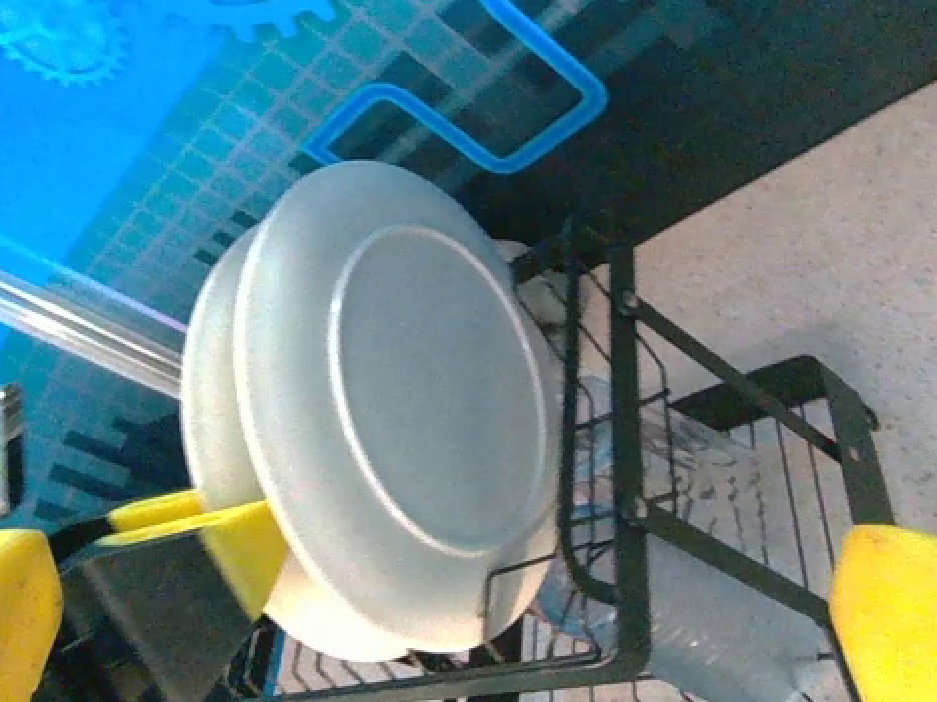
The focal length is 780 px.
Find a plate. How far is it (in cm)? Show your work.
Pixel: (398, 398)
Edges: (366, 163), (427, 650)
Apparent span = sqrt((427 - 366)**2 + (650 - 163)**2) = 491 px
Actual span ~ 19.0 cm
Depth = focal length * actual span / apparent span = 780 * 19.0 / 491 = 30.2 cm
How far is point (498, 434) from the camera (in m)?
0.33
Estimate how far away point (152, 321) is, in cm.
95.3
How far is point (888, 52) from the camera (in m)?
0.55
